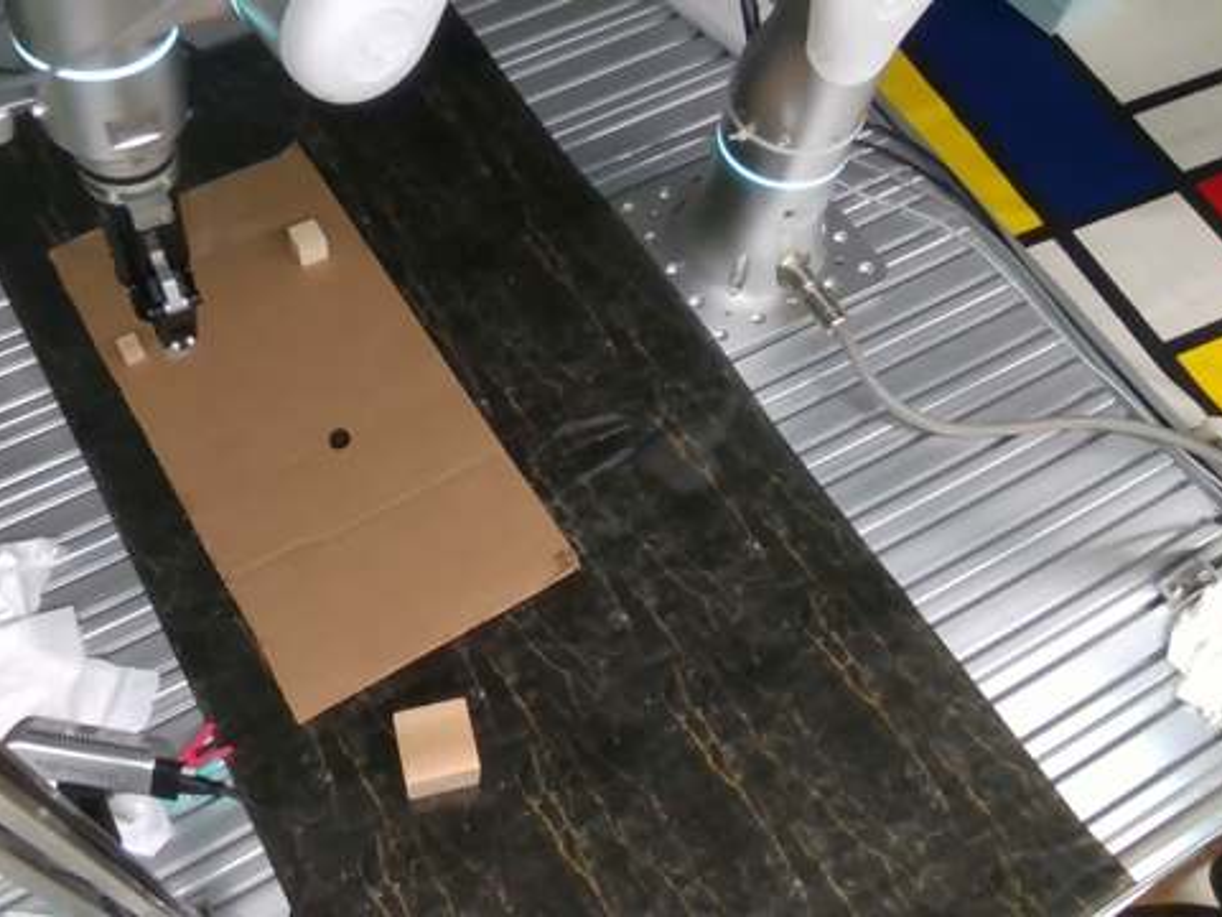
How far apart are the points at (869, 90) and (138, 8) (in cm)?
61.5
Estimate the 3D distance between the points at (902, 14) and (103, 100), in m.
0.60
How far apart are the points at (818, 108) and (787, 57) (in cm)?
5.5
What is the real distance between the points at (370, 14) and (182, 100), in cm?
18.9
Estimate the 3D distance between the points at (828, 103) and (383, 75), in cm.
46.8
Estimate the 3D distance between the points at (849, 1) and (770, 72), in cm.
11.8
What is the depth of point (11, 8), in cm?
67.9
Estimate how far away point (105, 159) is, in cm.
76.3
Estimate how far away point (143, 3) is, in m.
0.68
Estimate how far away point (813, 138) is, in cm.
102.2
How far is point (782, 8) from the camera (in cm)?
94.1
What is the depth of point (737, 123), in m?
1.06
